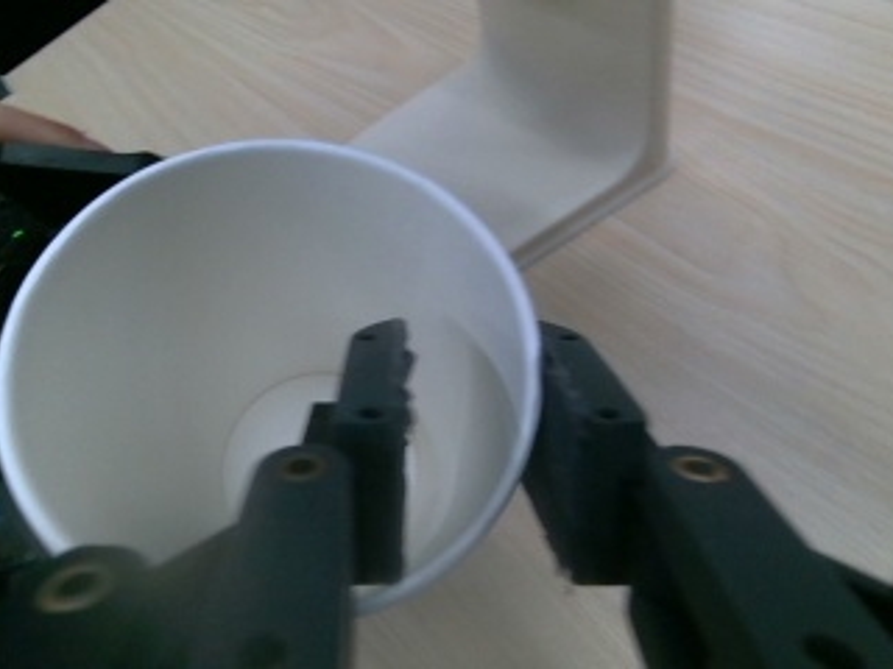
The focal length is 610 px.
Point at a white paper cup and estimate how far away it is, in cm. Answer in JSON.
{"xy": [269, 243], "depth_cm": 13.4}
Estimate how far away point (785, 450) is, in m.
0.161
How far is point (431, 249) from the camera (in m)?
0.121
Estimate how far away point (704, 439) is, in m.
0.169
